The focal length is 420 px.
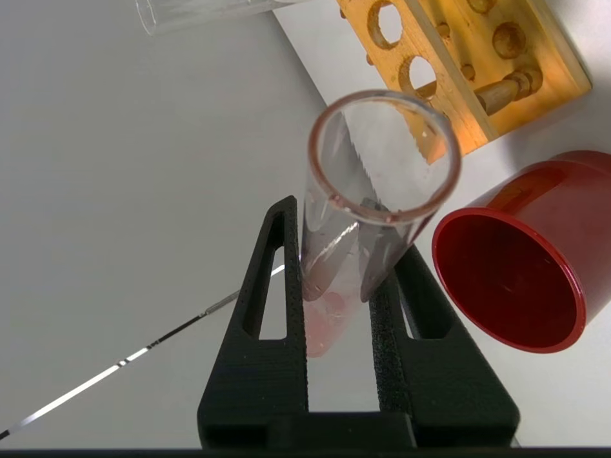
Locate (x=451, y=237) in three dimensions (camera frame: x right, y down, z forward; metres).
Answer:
(0.082, 0.005, 0.238)

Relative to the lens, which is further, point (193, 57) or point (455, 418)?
point (193, 57)

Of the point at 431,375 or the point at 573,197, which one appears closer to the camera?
the point at 431,375

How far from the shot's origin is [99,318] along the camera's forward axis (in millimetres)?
320

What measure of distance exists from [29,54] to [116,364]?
0.263 metres

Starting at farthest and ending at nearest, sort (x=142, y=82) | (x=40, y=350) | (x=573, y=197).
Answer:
(x=142, y=82) → (x=40, y=350) → (x=573, y=197)

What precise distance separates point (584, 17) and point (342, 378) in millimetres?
314

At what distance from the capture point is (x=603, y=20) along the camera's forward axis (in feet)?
0.661

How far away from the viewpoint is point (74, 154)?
33.4 centimetres

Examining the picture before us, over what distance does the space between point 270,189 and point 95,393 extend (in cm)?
21.8

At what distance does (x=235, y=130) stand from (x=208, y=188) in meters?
0.062

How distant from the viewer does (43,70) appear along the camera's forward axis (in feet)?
1.100

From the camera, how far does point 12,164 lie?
0.317 meters

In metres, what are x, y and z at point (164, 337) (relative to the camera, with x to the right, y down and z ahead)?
(-0.115, 0.088, 0.334)

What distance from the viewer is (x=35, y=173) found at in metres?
0.321

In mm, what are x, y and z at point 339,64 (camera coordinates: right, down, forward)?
(30, -146, 369)

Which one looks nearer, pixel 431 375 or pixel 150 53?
pixel 431 375

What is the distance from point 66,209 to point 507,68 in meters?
0.326

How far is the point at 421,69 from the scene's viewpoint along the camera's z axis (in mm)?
300

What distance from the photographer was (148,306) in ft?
1.095

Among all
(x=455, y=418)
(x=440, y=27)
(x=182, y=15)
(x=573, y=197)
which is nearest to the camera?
(x=455, y=418)

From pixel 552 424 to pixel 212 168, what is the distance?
1.246 feet

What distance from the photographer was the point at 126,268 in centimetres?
33.3
